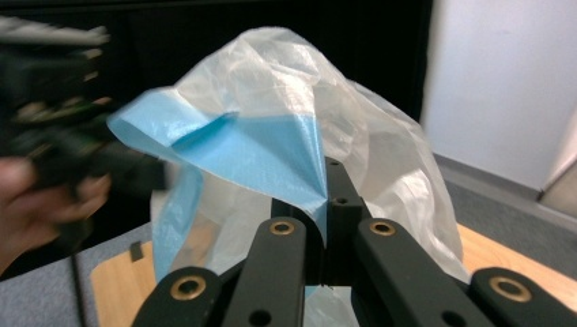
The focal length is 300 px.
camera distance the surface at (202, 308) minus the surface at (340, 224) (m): -0.03
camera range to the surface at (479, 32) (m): 1.49
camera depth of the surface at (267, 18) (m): 1.25
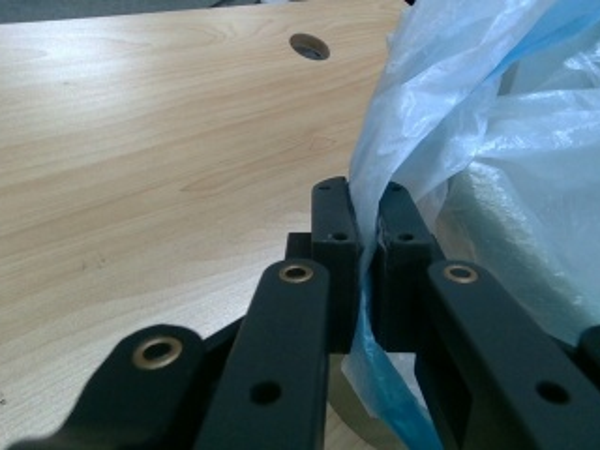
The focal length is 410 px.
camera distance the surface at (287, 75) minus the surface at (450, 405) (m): 0.36
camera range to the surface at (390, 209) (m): 0.10
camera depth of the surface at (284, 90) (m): 0.41
